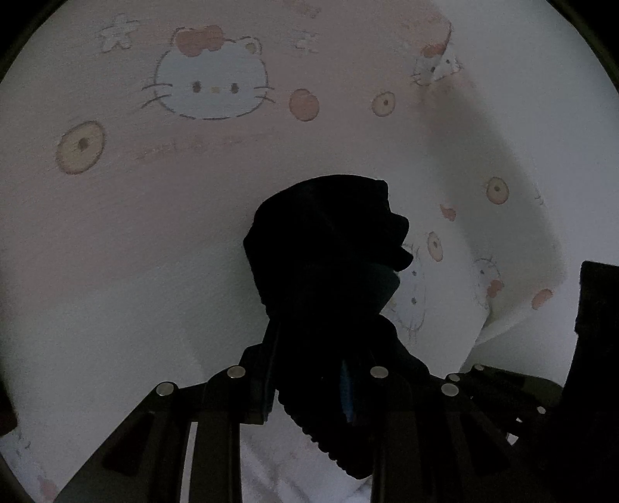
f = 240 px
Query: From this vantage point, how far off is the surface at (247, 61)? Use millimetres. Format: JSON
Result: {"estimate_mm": 245}
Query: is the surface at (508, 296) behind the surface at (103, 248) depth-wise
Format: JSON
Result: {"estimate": true}
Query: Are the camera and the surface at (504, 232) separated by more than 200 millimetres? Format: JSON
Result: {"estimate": true}
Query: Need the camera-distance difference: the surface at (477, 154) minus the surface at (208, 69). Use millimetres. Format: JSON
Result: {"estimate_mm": 216}
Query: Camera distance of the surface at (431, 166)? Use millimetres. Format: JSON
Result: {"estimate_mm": 503}
